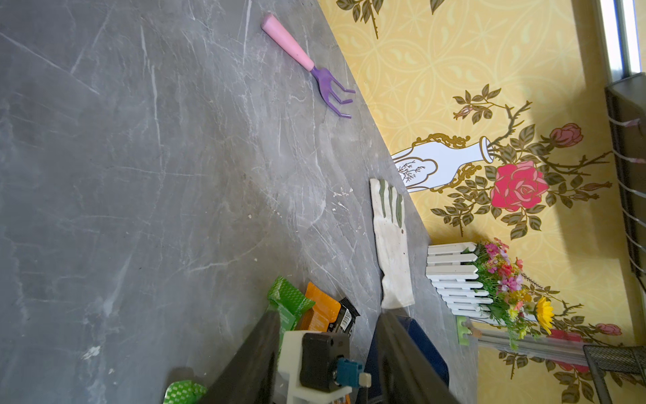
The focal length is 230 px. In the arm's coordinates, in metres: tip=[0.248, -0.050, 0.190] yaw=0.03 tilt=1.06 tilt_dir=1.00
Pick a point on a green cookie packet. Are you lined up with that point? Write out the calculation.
Green cookie packet: pixel (288, 300)
Where the gripper would land if it went straight down: (189, 299)
Gap right in the picture ≈ 0.105 m
Gap up in the picture ≈ -0.005 m
Picture right, in the arm's axes = (cos(yaw), sin(yaw)) = (cos(0.03), sin(0.03)) = (1.000, 0.030)
Picture up, in the arm's axes = (-sin(yaw), cos(yaw)) = (-0.030, 1.000)
Move = gap right * picture right + gap up * picture up = 0.105 * (1.000, 0.030) + (-0.005) * (-0.030, 1.000) = (0.105, -0.002) m
New position = tip + move = (0.248, -0.050) + (0.105, -0.002) = (0.353, -0.052) m
Distance to move = sqrt(0.105^2 + (-0.002)^2) = 0.105 m
Lined up (within 0.02 m)? 0.105 >= 0.02, so no
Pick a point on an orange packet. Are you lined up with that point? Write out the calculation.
Orange packet: pixel (317, 318)
Where the gripper would land if it went straight down: (189, 299)
Gap right in the picture ≈ 0.153 m
Gap up in the picture ≈ -0.029 m
Picture right, in the arm's axes = (cos(yaw), sin(yaw)) = (cos(0.03), sin(0.03)) = (1.000, 0.030)
Picture up, in the arm's axes = (-sin(yaw), cos(yaw)) = (-0.030, 1.000)
Move = gap right * picture right + gap up * picture up = 0.153 * (1.000, 0.030) + (-0.029) * (-0.030, 1.000) = (0.154, -0.024) m
New position = tip + move = (0.248, -0.050) + (0.154, -0.024) = (0.402, -0.074) m
Distance to move = sqrt(0.154^2 + (-0.024)^2) = 0.156 m
Lined up (within 0.02 m)? 0.156 >= 0.02, so no
